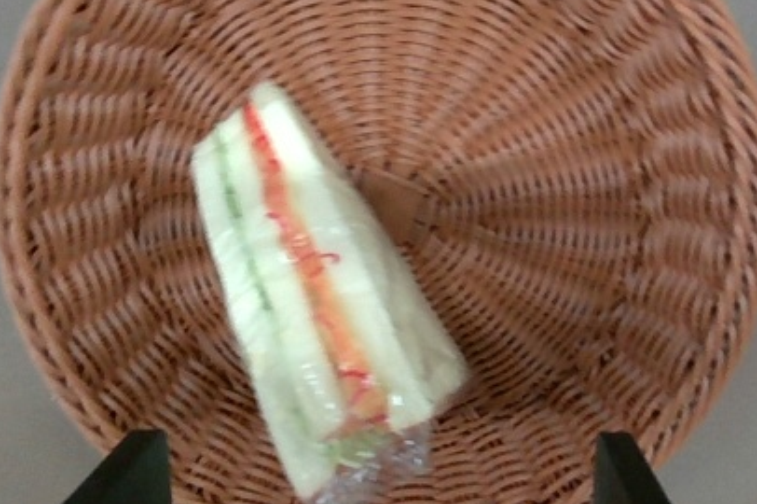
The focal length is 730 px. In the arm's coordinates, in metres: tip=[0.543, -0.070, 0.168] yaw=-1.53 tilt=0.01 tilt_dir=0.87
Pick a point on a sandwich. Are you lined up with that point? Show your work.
Sandwich: at (321, 310)
Going straight down, the gripper lands at: (400, 361)
Error right in the picture ≈ -0.026 m
Error up in the picture ≈ 0.011 m
Picture right, in the arm's axes = (cos(yaw), sin(yaw)) = (cos(-1.53), sin(-1.53)) = (0.041, -0.999)
Picture up, in the arm's axes = (-sin(yaw), cos(yaw)) = (0.999, 0.041)
Move = error right × picture right + error up × picture up = -0.026 × (0.041, -0.999) + 0.011 × (0.999, 0.041) = (0.010, 0.026) m
New position = tip + move = (0.543, -0.070) + (0.010, 0.026) = (0.553, -0.044) m
Length of the move = √(0.010² + 0.026²) = 0.028 m
Lined up (within 0.02 m)? 0.028 ≥ 0.02, so no
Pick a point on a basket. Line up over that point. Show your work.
Basket: at (586, 90)
Going straight down, the gripper lands at: (400, 361)
Error right in the picture ≈ 0.073 m
Error up in the picture ≈ 0.079 m
Picture right, in the arm's axes = (cos(yaw), sin(yaw)) = (cos(-1.53), sin(-1.53)) = (0.041, -0.999)
Picture up, in the arm's axes = (-sin(yaw), cos(yaw)) = (0.999, 0.041)
Move = error right × picture right + error up × picture up = 0.073 × (0.041, -0.999) + 0.079 × (0.999, 0.041) = (0.082, -0.070) m
New position = tip + move = (0.543, -0.070) + (0.082, -0.070) = (0.625, -0.140) m
Length of the move = √(0.082² + (-0.070)²) = 0.108 m
Lined up before the move (within 0.02 m)? 0.108 ≥ 0.02, so no
